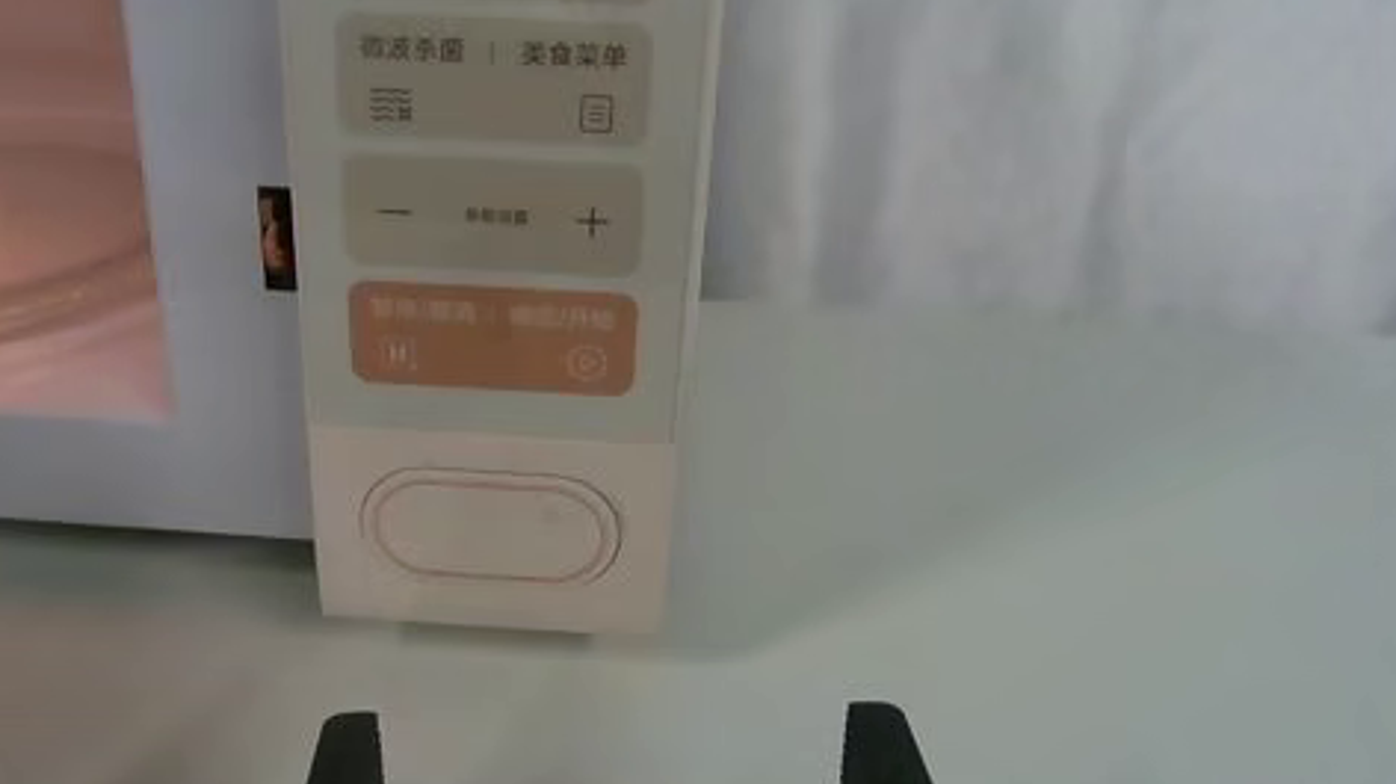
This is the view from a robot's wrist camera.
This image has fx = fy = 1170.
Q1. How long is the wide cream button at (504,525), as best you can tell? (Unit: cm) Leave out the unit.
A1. 5.7

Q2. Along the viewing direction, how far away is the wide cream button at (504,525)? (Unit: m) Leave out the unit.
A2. 0.259

